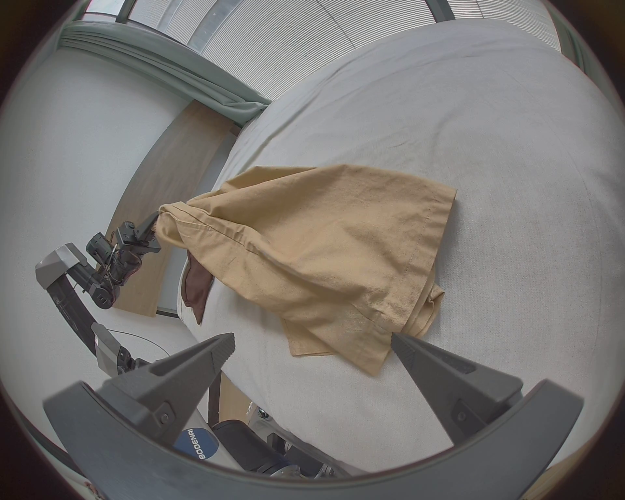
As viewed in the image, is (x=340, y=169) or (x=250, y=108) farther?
(x=250, y=108)

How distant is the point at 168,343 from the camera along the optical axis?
0.672 meters

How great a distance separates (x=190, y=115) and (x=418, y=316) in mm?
1566

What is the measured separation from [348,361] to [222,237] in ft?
0.762

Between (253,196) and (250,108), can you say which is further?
(250,108)

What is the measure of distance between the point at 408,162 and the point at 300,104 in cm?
59.8

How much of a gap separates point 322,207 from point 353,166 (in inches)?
2.64

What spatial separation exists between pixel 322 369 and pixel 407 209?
21.1 cm

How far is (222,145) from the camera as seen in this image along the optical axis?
1043 mm

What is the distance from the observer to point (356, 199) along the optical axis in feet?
0.626

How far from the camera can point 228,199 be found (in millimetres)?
225

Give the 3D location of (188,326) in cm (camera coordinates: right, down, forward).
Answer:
(-51.2, 31.4, 56.4)

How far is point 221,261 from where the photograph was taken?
0.223 metres

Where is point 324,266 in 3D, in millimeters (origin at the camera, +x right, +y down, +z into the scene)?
(11, 15, 155)

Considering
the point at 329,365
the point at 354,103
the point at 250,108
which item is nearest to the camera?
the point at 329,365

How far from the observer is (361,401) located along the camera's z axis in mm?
144

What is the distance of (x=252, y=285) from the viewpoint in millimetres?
202

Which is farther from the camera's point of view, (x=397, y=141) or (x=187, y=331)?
(x=187, y=331)

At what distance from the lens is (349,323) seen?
0.488ft

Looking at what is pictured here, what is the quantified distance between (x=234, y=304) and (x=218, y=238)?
7.93 inches

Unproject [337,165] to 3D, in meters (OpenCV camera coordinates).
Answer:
(0.034, -0.112, 0.210)

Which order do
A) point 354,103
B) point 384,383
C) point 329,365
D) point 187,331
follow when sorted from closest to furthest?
point 384,383 → point 329,365 → point 354,103 → point 187,331

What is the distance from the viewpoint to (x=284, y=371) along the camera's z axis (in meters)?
0.220
